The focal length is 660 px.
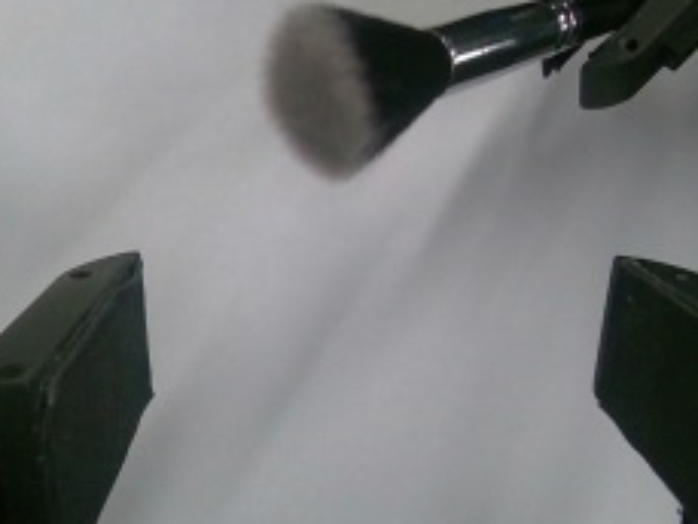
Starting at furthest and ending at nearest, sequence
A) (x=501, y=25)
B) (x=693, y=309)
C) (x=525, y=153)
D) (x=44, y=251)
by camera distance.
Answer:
(x=525, y=153) → (x=44, y=251) → (x=501, y=25) → (x=693, y=309)

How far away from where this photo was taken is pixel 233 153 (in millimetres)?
199

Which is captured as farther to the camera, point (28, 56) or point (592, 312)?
point (592, 312)

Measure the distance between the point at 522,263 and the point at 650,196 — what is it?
8.2cm

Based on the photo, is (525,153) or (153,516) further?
(525,153)

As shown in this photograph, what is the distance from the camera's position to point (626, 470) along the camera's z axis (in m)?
0.21

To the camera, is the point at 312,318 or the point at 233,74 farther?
the point at 233,74

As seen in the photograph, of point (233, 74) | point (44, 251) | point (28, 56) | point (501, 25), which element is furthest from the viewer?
point (233, 74)

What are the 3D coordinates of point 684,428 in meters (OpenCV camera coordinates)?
(0.042, 0.021, 0.084)

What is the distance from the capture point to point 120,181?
7.06 inches

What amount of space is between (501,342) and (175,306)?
0.343 ft

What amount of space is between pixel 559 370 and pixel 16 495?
186mm

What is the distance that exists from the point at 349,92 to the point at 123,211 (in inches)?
3.68

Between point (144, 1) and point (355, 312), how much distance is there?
0.12 m

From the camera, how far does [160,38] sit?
0.20 metres

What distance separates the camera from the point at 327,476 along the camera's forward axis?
17.1 centimetres

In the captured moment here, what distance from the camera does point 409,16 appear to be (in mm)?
258

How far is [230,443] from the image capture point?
16.4cm

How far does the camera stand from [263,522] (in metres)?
0.16

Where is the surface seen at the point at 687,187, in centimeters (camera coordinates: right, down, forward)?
(14.3, -3.1, 29.0)

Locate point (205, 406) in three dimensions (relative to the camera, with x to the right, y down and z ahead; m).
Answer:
(-0.036, 0.037, 0.165)

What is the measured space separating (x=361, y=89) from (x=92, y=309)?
0.177 ft

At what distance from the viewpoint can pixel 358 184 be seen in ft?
0.71
